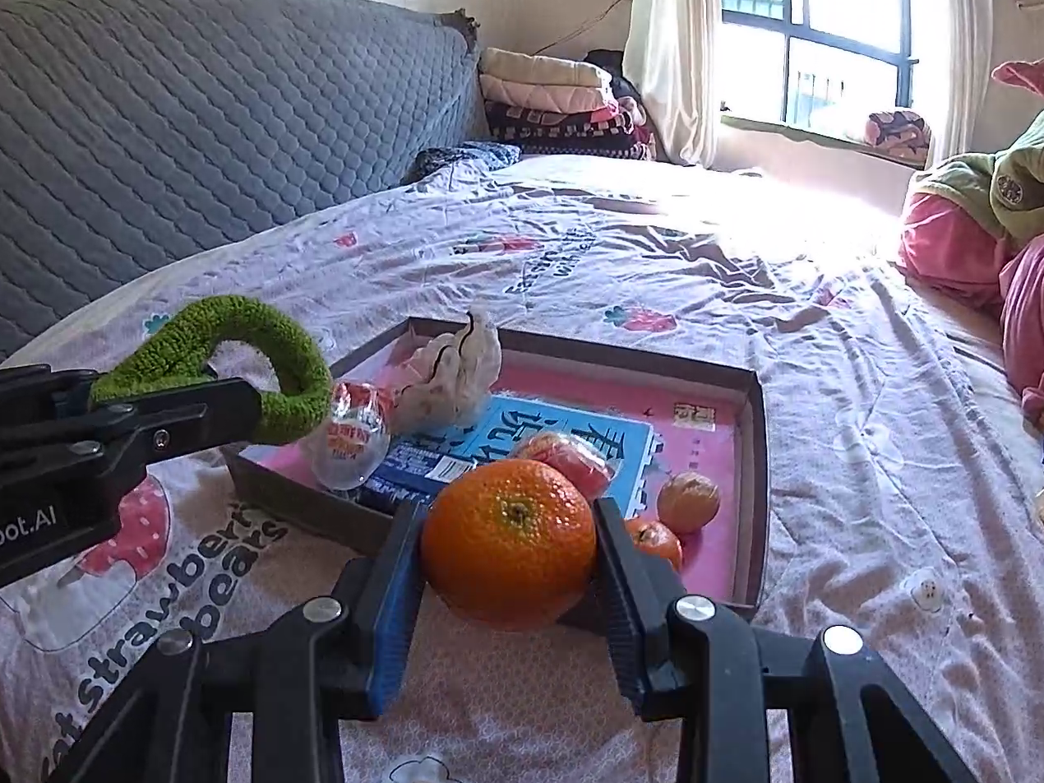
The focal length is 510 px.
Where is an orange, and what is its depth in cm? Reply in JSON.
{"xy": [508, 540], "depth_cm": 9.7}
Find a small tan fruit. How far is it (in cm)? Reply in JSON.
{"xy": [690, 499], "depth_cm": 23.7}
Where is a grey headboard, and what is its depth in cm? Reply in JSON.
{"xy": [125, 128], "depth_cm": 55.8}
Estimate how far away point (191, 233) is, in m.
0.73
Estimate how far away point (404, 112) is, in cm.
128.4
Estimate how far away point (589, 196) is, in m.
0.94
